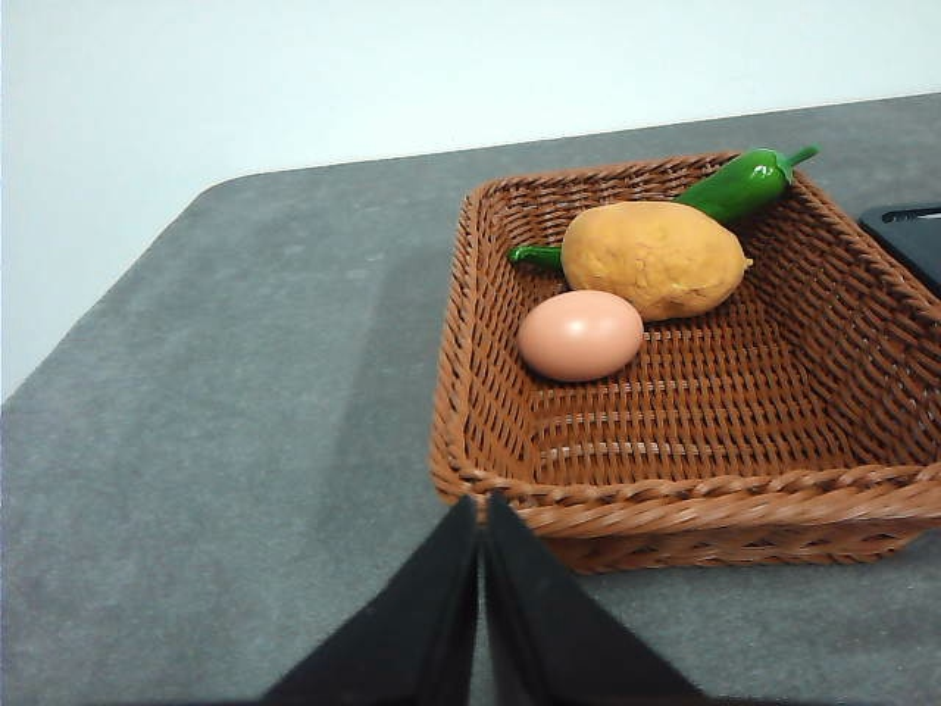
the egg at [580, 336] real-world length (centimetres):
6
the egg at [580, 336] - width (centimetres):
4
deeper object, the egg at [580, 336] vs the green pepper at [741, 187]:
green pepper
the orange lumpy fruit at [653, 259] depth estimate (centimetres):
33
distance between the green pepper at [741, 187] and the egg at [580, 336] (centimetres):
14
